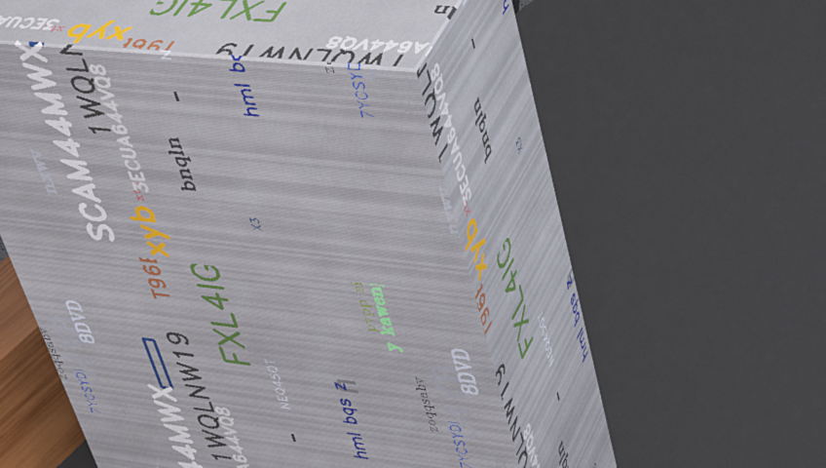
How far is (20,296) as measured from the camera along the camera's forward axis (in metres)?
0.806

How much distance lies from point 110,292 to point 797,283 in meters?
0.256

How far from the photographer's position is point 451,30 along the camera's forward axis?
592 millimetres

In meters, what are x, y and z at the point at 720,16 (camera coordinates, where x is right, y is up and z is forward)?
(0.126, 0.089, 0.943)

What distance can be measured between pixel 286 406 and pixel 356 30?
5.49 inches

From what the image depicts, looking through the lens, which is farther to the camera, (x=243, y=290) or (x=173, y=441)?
(x=173, y=441)

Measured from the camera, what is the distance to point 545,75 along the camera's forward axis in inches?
36.89

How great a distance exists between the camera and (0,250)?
2.154m

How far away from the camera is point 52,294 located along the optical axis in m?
0.695

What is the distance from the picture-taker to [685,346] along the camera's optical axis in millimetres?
794

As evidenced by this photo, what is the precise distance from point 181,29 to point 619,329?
0.252m

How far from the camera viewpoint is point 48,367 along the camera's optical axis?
0.799m

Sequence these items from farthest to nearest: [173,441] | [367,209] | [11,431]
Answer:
[11,431] > [173,441] > [367,209]

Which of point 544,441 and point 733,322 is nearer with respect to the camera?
point 544,441

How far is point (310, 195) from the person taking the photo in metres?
0.621

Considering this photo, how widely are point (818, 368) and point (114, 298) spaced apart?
24.2 cm

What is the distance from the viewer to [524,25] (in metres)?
0.968

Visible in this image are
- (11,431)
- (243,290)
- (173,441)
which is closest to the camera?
(243,290)

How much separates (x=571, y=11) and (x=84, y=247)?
351 millimetres

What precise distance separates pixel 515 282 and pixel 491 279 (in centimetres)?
1.7

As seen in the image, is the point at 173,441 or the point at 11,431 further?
the point at 11,431

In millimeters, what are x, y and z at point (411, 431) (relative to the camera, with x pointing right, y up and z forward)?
(0, -57, 670)

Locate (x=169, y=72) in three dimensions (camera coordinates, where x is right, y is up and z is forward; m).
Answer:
(-0.064, 0.043, 0.611)
